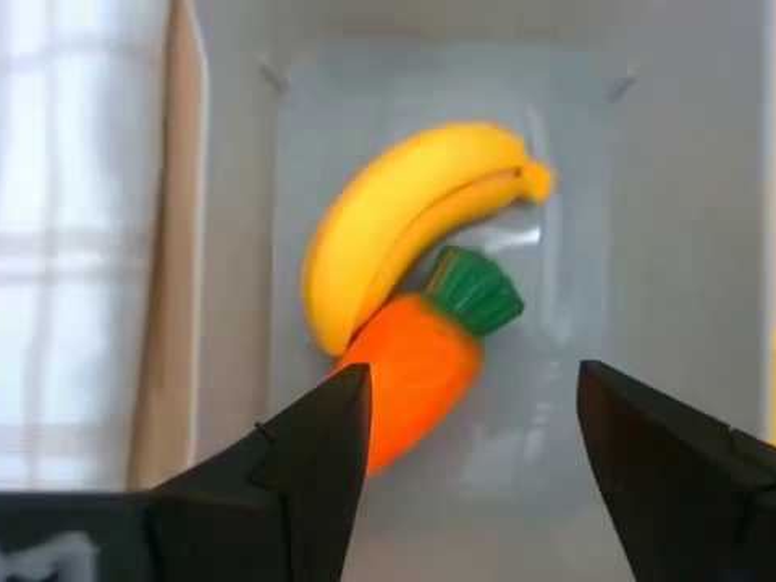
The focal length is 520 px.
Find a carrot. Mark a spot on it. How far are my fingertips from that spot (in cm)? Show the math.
Where the fingertips would meet: at (474, 383), depth ~ 10.9 cm
Carrot: at (417, 341), depth ~ 15.3 cm
Forward = object depth - fingertip depth = 15.3 - 10.9 = 4.4 cm
Right of the fingertips ~ -1.2 cm
Down from the fingertips ~ -0.5 cm
Total distance = sqrt(forward**2 + right**2 + down**2) = sqrt(4.4**2 + (-1.2)**2 + (-0.5)**2) = 4.6 cm
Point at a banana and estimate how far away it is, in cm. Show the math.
Location: (447, 178)
Edges: (303, 297), (515, 137)
Apparent span = sqrt((515 - 303)**2 + (297 - 137)**2) = 266 px
Physical span ~ 8.6 cm
Distance = focal length * physical span / apparent span = 520 * 8.6 / 266 = 16.8 cm
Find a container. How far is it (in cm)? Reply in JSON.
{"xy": [626, 81], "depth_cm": 19.7}
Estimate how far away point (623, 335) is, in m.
0.193
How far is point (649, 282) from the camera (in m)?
0.194
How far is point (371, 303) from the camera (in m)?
0.162
